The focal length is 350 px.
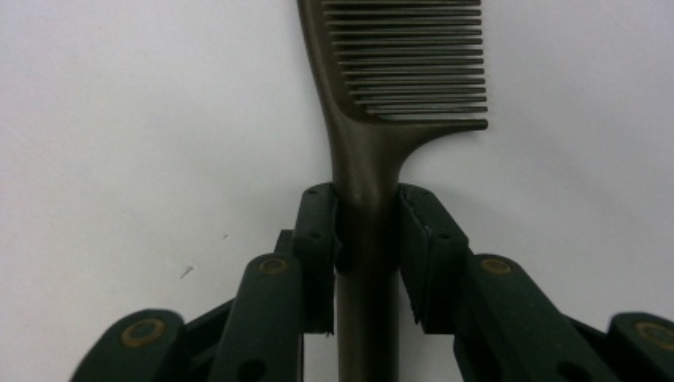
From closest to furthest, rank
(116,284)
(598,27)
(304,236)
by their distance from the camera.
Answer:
(304,236)
(598,27)
(116,284)

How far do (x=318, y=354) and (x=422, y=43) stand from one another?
0.327 feet

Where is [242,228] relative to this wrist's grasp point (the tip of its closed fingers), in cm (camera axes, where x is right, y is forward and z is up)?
(-3.9, 0.0, -0.6)

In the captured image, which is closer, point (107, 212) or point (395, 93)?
point (395, 93)

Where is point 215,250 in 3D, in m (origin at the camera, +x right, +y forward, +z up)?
(-0.040, 0.114, -0.020)

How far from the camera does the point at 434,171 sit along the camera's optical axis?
0.347 feet

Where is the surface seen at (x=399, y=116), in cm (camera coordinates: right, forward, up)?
(1.5, 8.3, 1.8)

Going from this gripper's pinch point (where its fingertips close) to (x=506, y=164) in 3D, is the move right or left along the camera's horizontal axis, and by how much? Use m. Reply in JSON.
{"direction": "right", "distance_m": 0.042}

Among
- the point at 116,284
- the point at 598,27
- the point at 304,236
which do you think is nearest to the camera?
the point at 304,236

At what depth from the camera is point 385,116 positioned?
0.08 metres

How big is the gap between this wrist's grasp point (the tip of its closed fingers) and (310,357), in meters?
0.05

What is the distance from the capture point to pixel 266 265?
0.224 feet

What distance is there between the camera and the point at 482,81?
0.09 meters

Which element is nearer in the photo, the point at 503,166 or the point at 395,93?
the point at 395,93

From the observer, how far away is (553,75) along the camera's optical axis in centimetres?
9.9

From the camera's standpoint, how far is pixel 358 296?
87mm

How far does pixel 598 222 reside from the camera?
0.11 meters

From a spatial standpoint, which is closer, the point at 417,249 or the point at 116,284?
the point at 417,249

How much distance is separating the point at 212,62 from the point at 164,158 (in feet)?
0.11

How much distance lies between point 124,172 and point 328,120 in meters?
0.07

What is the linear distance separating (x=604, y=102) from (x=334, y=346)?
0.370ft

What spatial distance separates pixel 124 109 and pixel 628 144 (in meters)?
0.15

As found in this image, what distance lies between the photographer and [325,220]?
3.00 inches

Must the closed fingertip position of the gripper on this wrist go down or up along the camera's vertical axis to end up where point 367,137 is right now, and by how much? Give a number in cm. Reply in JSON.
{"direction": "up", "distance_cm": 1.9}

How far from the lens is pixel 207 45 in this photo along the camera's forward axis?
10.3 centimetres

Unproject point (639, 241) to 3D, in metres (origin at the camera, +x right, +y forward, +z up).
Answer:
(0.094, 0.106, -0.016)
